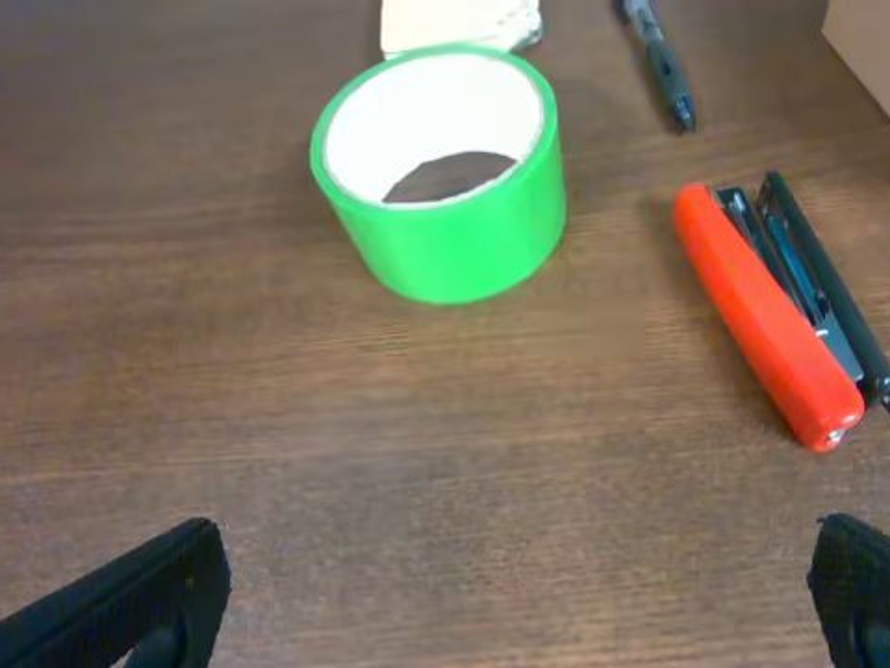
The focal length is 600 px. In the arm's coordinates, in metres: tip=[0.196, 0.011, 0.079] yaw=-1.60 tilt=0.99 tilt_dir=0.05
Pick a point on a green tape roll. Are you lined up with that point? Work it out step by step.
Green tape roll: at (462, 231)
Going straight down, the gripper lands at: (565, 612)
Gap right in the image ~ -0.028 m
Gap up in the image ~ 0.110 m
Image right, in the arm's axes = (cos(yaw), sin(yaw)) = (cos(-1.60), sin(-1.60)) = (-0.029, -1.000)
Image up, in the arm's axes = (-sin(yaw), cos(yaw)) = (1.000, -0.029)
Move = gap right * image right + gap up * image up = -0.028 * (-0.029, -1.000) + 0.110 * (1.000, -0.029) = (0.111, 0.025) m
Target = tip + move = (0.196, 0.011) + (0.111, 0.025) = (0.307, 0.036) m
Distance to move = sqrt(0.111**2 + 0.025**2) = 0.114 m
Lined up (within 0.02 m)? 0.114 >= 0.02, so no
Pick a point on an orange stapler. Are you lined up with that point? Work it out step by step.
Orange stapler: at (768, 316)
Going straight down, the gripper lands at: (565, 612)
Gap right in the image ~ 0.068 m
Gap up in the image ~ 0.083 m
Image right, in the arm's axes = (cos(yaw), sin(yaw)) = (cos(-1.60), sin(-1.60)) = (-0.029, -1.000)
Image up, in the arm's axes = (-sin(yaw), cos(yaw)) = (1.000, -0.029)
Move = gap right * image right + gap up * image up = 0.068 * (-0.029, -1.000) + 0.083 * (1.000, -0.029) = (0.081, -0.070) m
Target = tip + move = (0.196, 0.011) + (0.081, -0.070) = (0.277, -0.059) m
Distance to move = sqrt(0.081**2 + (-0.070)**2) = 0.107 m
Lined up (within 0.02 m)? 0.107 >= 0.02, so no
